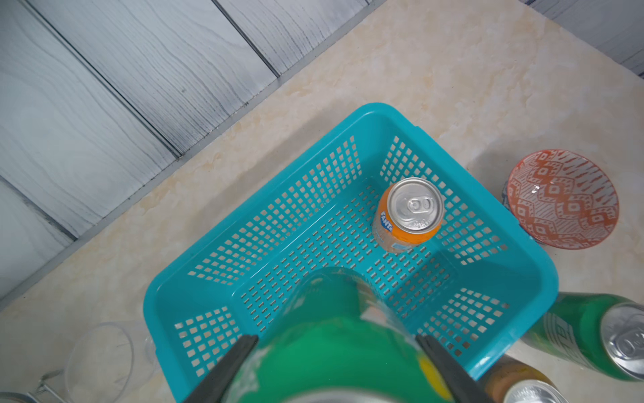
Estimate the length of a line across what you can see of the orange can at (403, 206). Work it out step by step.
True span: about 5.8 cm
Opposite edges: (392, 185), (421, 242)
Span in the image = sqrt((421 - 392)^2 + (242 - 185)^2) = 64 px
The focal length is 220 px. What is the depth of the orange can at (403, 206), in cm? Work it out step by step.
Distance from the camera = focal length * true span / span in the image = 220 * 5.8 / 64 = 19.9 cm
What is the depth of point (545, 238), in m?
0.28
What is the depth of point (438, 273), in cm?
30.2
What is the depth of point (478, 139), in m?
0.34
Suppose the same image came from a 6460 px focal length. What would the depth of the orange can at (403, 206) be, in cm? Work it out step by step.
Distance from the camera = focal length * true span / span in the image = 6460 * 5.8 / 64 = 585.4 cm
